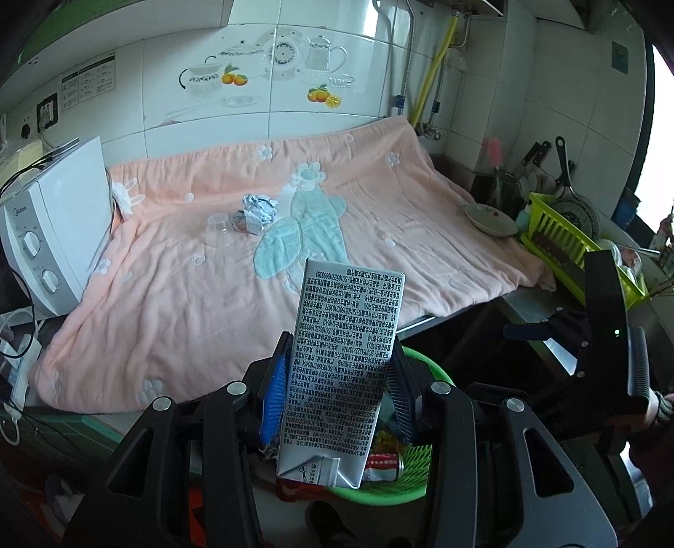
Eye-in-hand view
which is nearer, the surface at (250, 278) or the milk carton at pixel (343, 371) That would be the milk carton at pixel (343, 371).
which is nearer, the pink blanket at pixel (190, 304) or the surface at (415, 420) That would be the surface at (415, 420).
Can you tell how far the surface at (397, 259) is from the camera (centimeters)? I'd estimate 50.0 centimeters.
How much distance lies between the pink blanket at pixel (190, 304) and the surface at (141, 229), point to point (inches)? roughly 11.7 inches
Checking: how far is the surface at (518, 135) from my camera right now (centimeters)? Around 72.6 centimeters.
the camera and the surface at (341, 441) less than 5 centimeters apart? No
